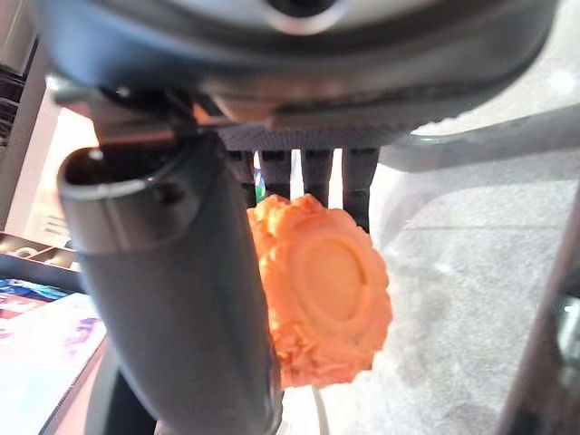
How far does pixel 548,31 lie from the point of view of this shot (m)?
0.046
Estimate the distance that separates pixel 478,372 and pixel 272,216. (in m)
0.516
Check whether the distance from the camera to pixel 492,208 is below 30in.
yep
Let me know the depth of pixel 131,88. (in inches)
1.8
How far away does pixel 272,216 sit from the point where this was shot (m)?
0.113
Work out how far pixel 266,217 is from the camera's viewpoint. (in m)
0.115
